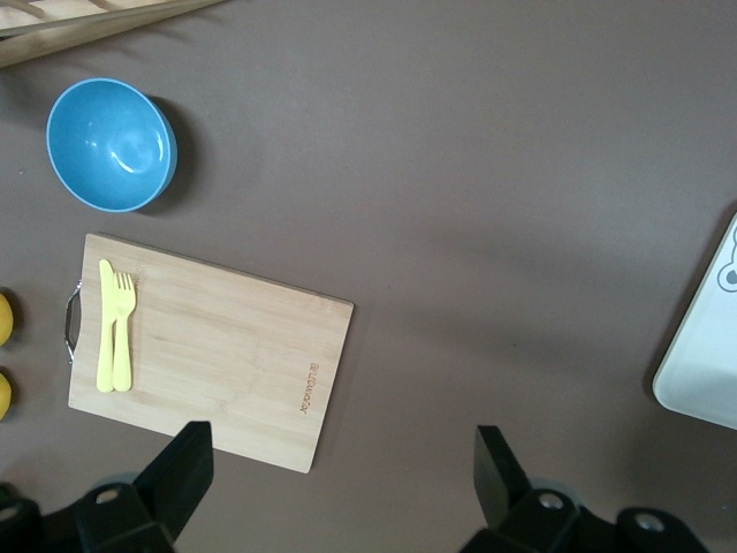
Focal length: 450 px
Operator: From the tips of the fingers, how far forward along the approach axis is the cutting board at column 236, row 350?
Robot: 15.0 inches
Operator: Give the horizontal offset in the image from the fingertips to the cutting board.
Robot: left by 6.2 inches
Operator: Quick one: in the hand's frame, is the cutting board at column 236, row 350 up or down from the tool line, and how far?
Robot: down by 2.2 inches
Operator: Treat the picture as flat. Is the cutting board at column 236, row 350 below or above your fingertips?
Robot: above
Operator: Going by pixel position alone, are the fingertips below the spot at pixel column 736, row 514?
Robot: no
